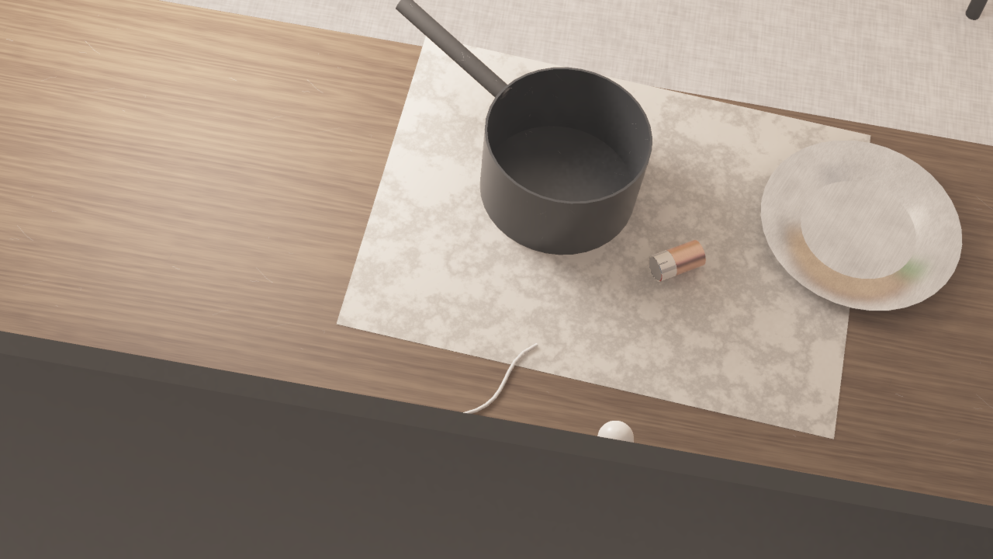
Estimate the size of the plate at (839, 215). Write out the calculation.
True size ≈ 25.1 cm
Opposite edges: (766, 183), (955, 267)
Size in pixels = √((955 − 766)² + (267 − 183)²) = 207 px
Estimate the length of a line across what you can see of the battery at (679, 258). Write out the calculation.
True size ≈ 6.9 cm
Opposite edges: (650, 270), (703, 250)
Size in pixels = √((703 − 650)² + (270 − 250)²) = 57 px
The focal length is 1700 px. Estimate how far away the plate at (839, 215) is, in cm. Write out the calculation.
Depth = focal length × true size / size in pixels = 1700 × 25.1 / 207 = 206.1 cm
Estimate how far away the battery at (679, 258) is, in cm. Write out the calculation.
Depth = focal length × true size / size in pixels = 1700 × 6.9 / 57 = 205.8 cm
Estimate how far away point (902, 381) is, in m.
2.01
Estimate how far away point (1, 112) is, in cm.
209.9
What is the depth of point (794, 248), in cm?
207.8
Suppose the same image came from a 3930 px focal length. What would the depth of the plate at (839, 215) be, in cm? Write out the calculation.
Depth = focal length × true size / size in pixels = 3930 × 25.1 / 207 = 476.5 cm
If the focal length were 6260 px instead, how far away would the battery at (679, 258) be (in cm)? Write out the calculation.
Depth = focal length × true size / size in pixels = 6260 × 6.9 / 57 = 757.8 cm
